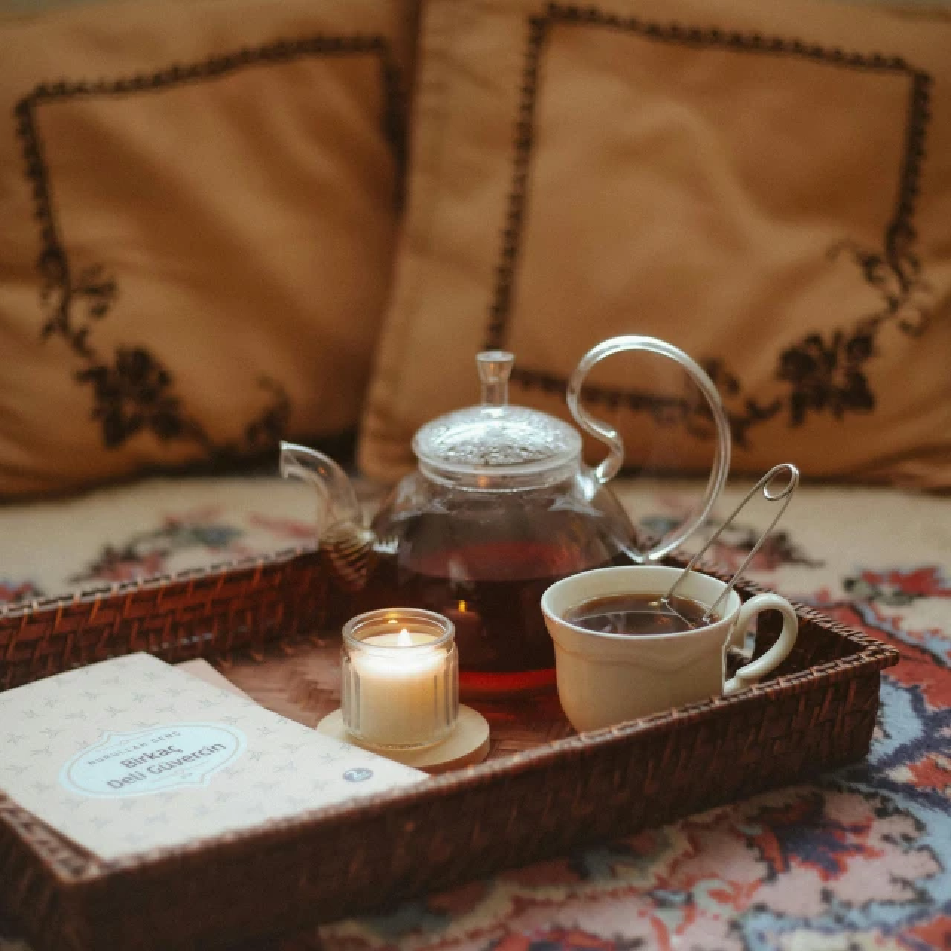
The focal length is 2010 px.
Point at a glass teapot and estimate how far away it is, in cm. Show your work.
Pixel: (495, 519)
Edges: (339, 586), (722, 412)
Apparent size = sqrt((722 - 339)^2 + (586 - 412)^2) = 421 px
Real size ≈ 20.5 cm
Distance from the camera = focal length * real size / apparent size = 2010 * 20.5 / 421 = 97.9 cm
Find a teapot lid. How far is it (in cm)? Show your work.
Pixel: (497, 437)
Edges: (415, 436), (580, 439)
Apparent size = sqrt((580 - 415)^2 + (439 - 436)^2) = 165 px
Real size ≈ 8.1 cm
Distance from the camera = focal length * real size / apparent size = 2010 * 8.1 / 165 = 98.7 cm
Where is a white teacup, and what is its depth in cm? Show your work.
Pixel: (654, 657)
Edges: (556, 657), (797, 630)
Apparent size = sqrt((797 - 556)^2 + (657 - 630)^2) = 243 px
Real size ≈ 10.7 cm
Distance from the camera = focal length * real size / apparent size = 2010 * 10.7 / 243 = 88.5 cm
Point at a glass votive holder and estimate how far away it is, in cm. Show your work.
Pixel: (400, 678)
Edges: (398, 608), (400, 748)
Apparent size = sqrt((400 - 398)^2 + (748 - 608)^2) = 140 px
Real size ≈ 6.4 cm
Distance from the camera = focal length * real size / apparent size = 2010 * 6.4 / 140 = 91.9 cm
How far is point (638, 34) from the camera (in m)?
1.32
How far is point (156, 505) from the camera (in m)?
1.35
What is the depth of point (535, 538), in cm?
97.0
